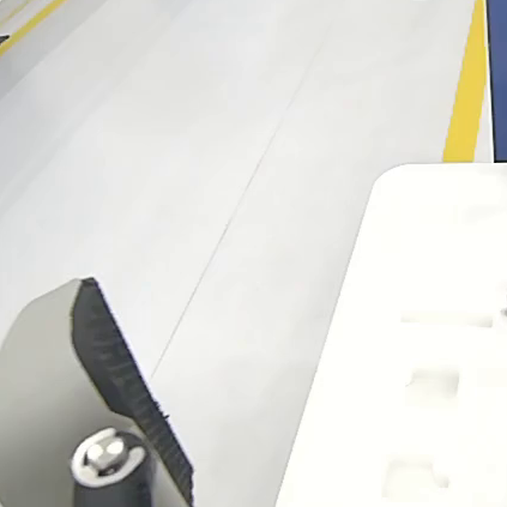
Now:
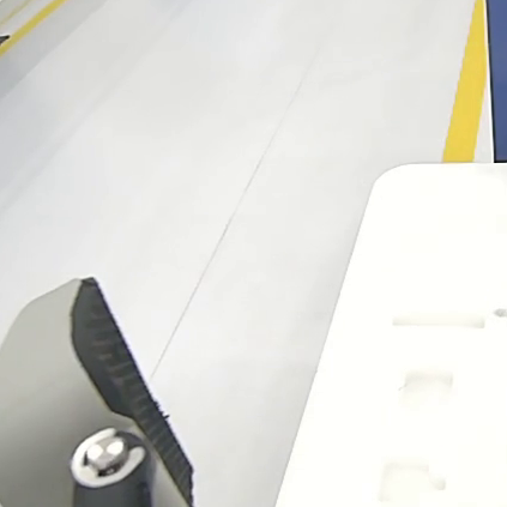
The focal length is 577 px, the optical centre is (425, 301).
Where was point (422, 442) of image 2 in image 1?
[424, 442]
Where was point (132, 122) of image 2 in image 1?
[132, 122]
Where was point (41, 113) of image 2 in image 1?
[41, 113]
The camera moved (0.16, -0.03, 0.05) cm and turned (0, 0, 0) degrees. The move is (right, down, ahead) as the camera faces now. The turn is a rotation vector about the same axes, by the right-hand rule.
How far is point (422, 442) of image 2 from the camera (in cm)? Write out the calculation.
Match in image 1: (424, 442)
Lens distortion: small
Without the rotation = (424, 442) rotated by (0, 0, 0) degrees = (424, 442)
Shift in x = 424 - 422 = 2 px, too small to triangulate
Depth by eye ≈ 50.6 cm
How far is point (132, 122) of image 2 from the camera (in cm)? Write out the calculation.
Match in image 1: (132, 122)
Lens distortion: too large to triangulate
Depth by eye ≈ 214.7 cm
